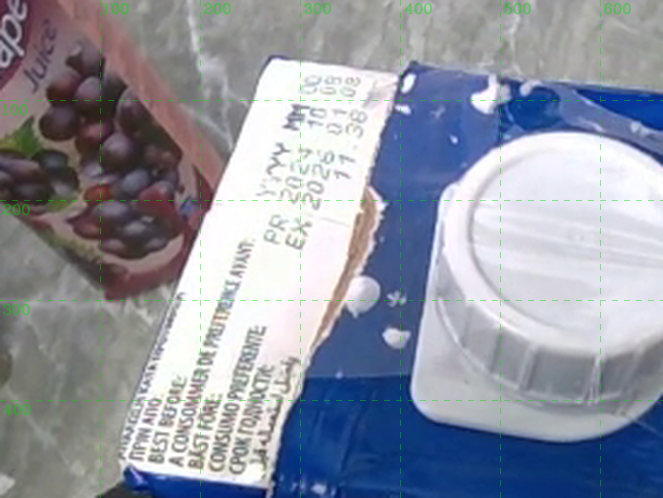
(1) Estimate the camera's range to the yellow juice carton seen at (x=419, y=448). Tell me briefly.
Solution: Around 9.5 cm.
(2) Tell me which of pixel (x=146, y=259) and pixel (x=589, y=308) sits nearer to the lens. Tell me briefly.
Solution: Pixel (x=589, y=308) is nearer the lens.
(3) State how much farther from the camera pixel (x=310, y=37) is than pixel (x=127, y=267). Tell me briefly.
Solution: Roughly 7.5 cm farther from the camera.
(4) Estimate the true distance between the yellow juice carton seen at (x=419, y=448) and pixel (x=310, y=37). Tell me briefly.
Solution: ~43.7 cm
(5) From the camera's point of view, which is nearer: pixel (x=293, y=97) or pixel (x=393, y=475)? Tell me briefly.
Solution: It's pixel (x=393, y=475).
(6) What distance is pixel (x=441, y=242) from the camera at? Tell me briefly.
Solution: Roughly 9.9 cm.
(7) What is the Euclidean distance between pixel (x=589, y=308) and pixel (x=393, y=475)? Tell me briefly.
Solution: The distance is about 2.6 cm.
